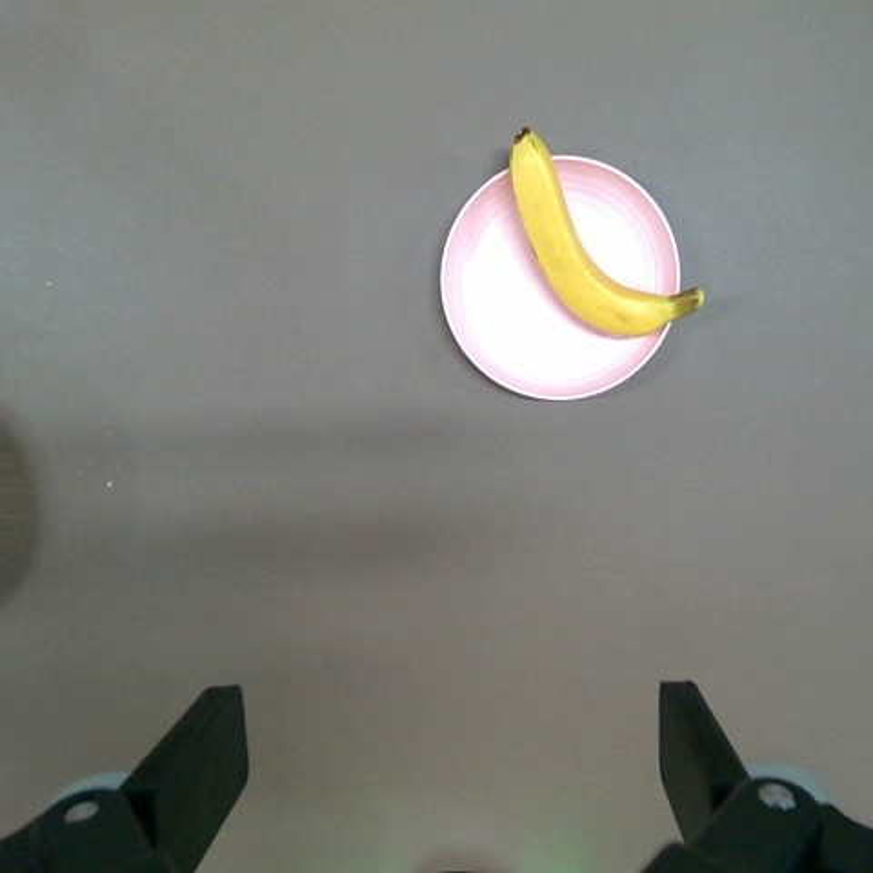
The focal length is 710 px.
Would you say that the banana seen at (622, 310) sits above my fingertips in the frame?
Yes.
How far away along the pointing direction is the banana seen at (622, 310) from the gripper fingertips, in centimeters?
41.7 centimeters.
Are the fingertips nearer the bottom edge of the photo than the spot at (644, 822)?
No.
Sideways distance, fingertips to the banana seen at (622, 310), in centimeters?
Right by 11.4 centimeters.
